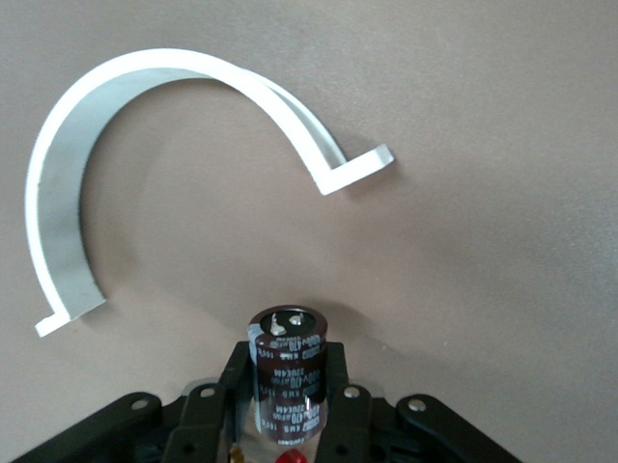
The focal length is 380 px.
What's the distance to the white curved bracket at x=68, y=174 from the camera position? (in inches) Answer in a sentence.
The distance from the camera to the white curved bracket at x=68, y=174 is 7.4 in.

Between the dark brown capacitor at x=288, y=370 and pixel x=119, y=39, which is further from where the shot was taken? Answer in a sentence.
Ranking pixel x=119, y=39 and the dark brown capacitor at x=288, y=370 by depth, the farther comes out as pixel x=119, y=39.

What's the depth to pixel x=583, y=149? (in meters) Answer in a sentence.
The distance from the camera to pixel x=583, y=149 is 0.137 m.

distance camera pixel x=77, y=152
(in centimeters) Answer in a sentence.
In camera coordinates, pixel x=77, y=152 has a depth of 18.5 cm.

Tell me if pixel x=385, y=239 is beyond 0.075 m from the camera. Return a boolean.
true

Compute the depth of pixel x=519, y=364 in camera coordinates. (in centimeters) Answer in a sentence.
Seen from the camera, pixel x=519, y=364 lies at a depth of 16.0 cm.

